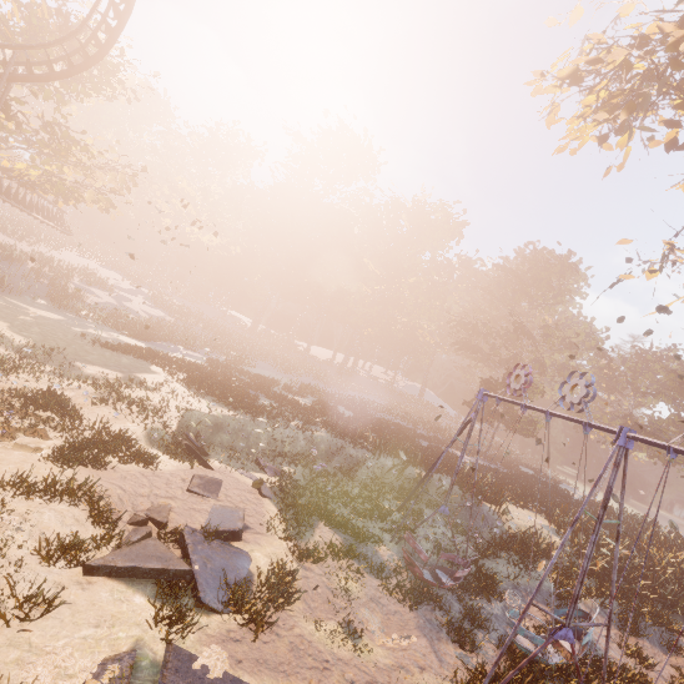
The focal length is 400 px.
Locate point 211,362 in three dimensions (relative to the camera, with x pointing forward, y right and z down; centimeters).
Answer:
(3485, -1133, 171)

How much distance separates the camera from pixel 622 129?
745 inches

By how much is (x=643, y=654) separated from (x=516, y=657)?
272 inches

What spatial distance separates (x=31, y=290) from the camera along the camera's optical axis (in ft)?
104

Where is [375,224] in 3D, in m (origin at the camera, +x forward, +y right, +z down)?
(65.69, 5.52, -19.76)

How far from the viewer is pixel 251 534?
1137 cm

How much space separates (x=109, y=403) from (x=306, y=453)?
977 cm

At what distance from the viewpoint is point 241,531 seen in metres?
11.2

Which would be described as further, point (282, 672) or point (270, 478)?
point (270, 478)

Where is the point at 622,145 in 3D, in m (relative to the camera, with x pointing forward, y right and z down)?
(19.38, 13.89, -9.78)

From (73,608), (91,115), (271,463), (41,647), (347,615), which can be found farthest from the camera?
(91,115)

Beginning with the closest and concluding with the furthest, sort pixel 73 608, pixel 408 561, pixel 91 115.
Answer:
pixel 73 608 → pixel 408 561 → pixel 91 115

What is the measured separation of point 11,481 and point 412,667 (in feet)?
30.8

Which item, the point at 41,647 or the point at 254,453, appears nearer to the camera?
the point at 41,647

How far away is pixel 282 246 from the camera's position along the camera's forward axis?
221ft

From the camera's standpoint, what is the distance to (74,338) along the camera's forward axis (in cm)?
2378

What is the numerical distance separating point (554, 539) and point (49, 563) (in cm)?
2044

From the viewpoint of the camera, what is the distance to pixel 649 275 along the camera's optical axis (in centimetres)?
1761

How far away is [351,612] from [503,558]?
9.38m

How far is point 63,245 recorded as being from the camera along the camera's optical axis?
178 ft

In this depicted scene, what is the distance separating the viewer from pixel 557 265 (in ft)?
162

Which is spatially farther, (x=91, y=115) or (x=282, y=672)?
(x=91, y=115)

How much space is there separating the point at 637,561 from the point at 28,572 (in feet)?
75.2
